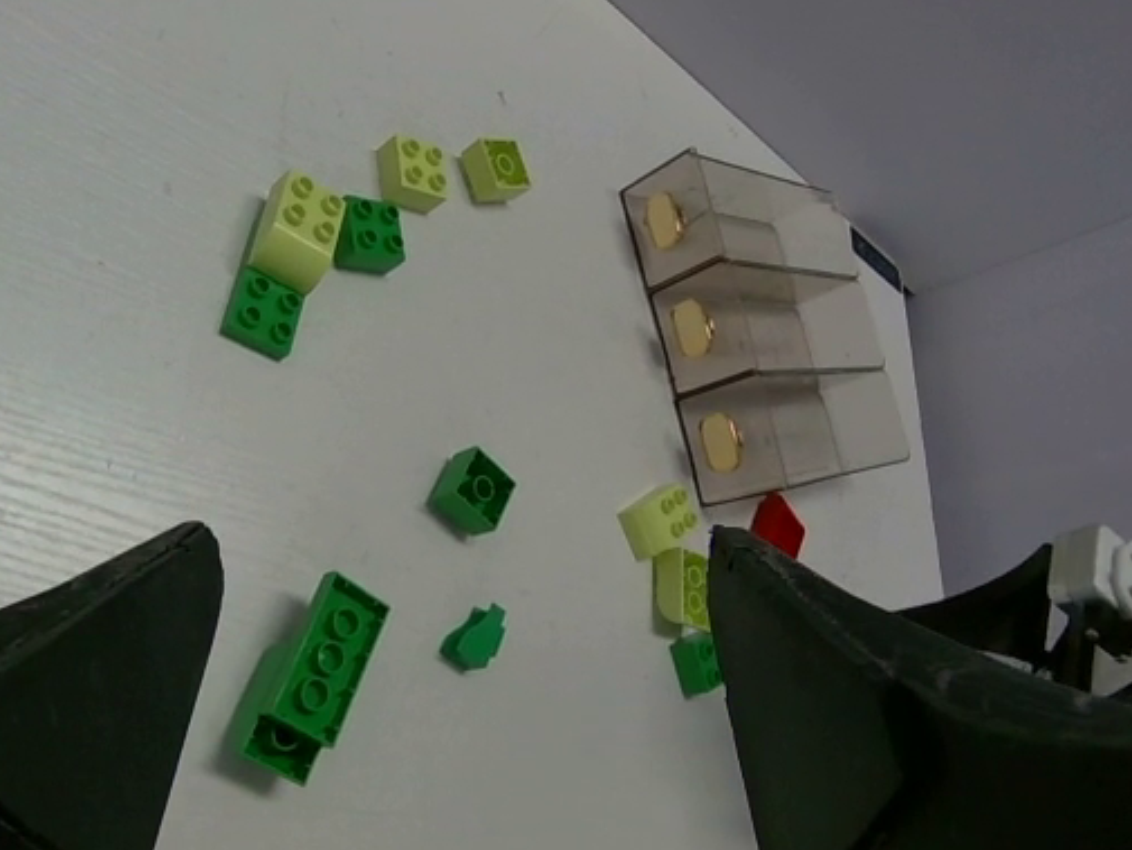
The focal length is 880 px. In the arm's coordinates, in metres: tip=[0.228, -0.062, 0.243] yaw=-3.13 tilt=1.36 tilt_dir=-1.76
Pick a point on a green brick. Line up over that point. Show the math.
Green brick: at (471, 494)
Where the gripper would land: (29, 677)
Offset right in the picture: about 0.181 m
Offset up in the picture: about 0.106 m
Picture right, in the arm's axes = (cos(yaw), sin(yaw)) = (cos(-3.13), sin(-3.13)) = (-1.000, -0.012)
Picture up, in the arm's axes = (-sin(yaw), cos(yaw)) = (0.012, -1.000)
Move = offset right * picture right + offset up * picture up = 0.181 * (-1.000, -0.012) + 0.106 * (0.012, -1.000) = (-0.180, -0.108) m
Target = tip + move = (0.228, -0.062) + (-0.180, -0.108) = (0.048, -0.170) m
Distance to move = sqrt((-0.180)^2 + (-0.108)^2) = 0.210 m
Lined up to begin with (within 0.02 m)? 0.210 >= 0.02, so no
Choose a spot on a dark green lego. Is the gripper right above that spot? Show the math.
Dark green lego: at (370, 234)
Where the gripper would land: (29, 677)
Offset right in the picture: about 0.108 m
Offset up in the picture: about 0.225 m
Picture right, in the arm's axes = (cos(yaw), sin(yaw)) = (cos(-3.13), sin(-3.13)) = (-1.000, -0.012)
Picture up, in the arm's axes = (-sin(yaw), cos(yaw)) = (0.012, -1.000)
Move = offset right * picture right + offset up * picture up = 0.108 * (-1.000, -0.012) + 0.225 * (0.012, -1.000) = (-0.105, -0.226) m
Target = tip + move = (0.228, -0.062) + (-0.105, -0.226) = (0.123, -0.288) m
Distance to move = sqrt((-0.105)^2 + (-0.226)^2) = 0.249 m
Lined up (within 0.02 m)? 0.249 >= 0.02, so no
